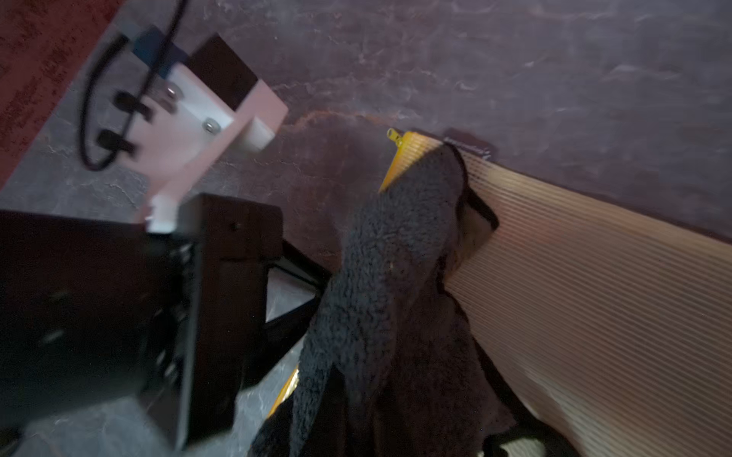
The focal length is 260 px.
The camera is separated from the spot at (x=585, y=106) by 0.164 metres.
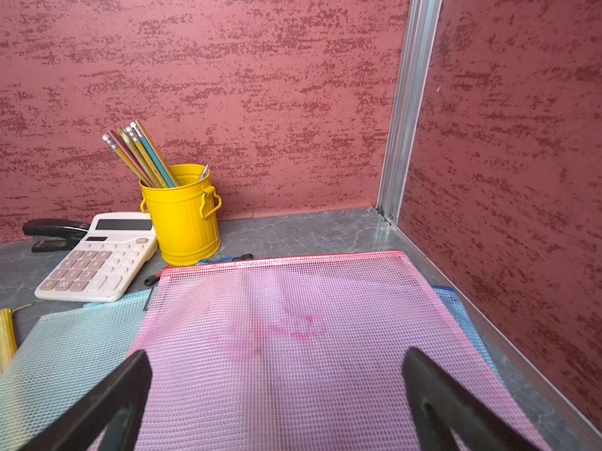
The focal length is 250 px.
The camera is separated from the spot at (x=349, y=259) by 0.373 metres.
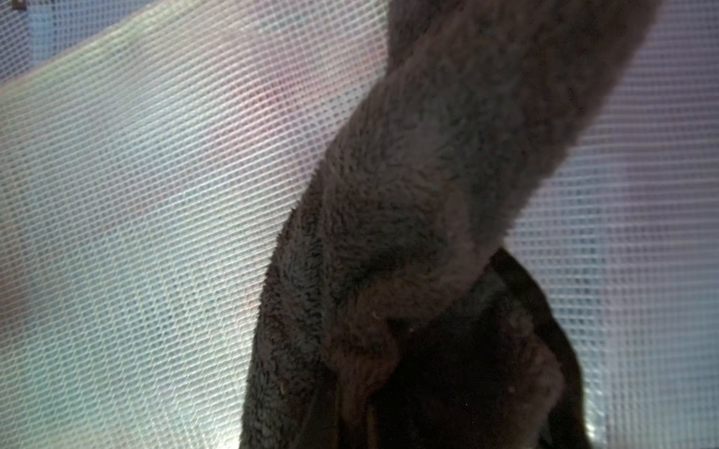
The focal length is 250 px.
The camera is separated from the spot at (x=534, y=255) by 0.093 metres.
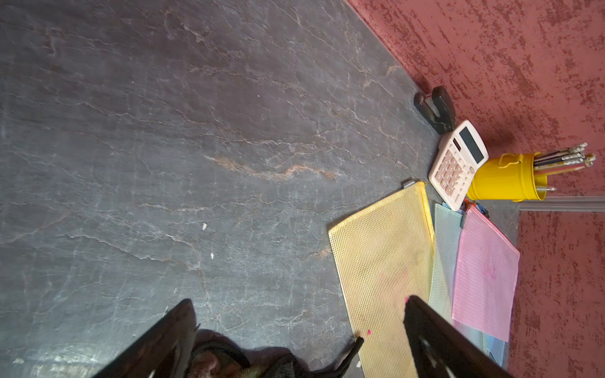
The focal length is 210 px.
The camera is separated from the spot at (x=159, y=230) by 0.194 metres.
